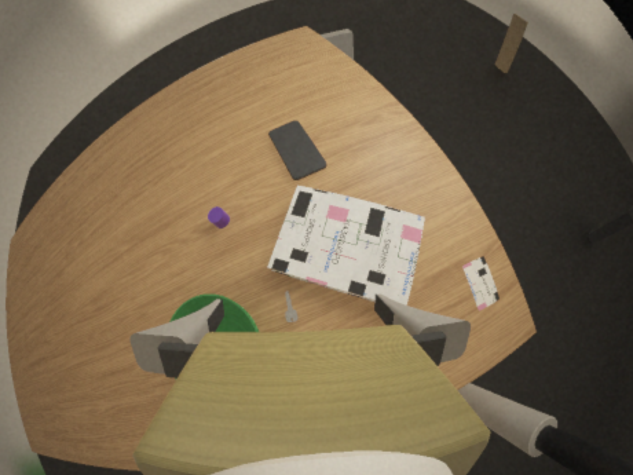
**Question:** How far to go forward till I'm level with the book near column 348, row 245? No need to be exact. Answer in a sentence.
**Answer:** The axial distance from the jaws to the book near column 348, row 245 is 25 cm.

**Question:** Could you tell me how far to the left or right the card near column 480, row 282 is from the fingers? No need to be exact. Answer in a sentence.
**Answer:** With respect to the gripper tips, the lateral displacement of the card near column 480, row 282 is 33 cm to the right.

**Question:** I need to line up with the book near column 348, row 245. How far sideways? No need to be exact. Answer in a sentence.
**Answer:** Centering the tool tip on the book near column 348, row 245 calls for a sideways translation of 9 cm to the right.

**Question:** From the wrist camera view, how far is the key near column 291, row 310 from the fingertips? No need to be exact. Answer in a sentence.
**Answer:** The key near column 291, row 310 lies roughly 27 cm from the fingertips.

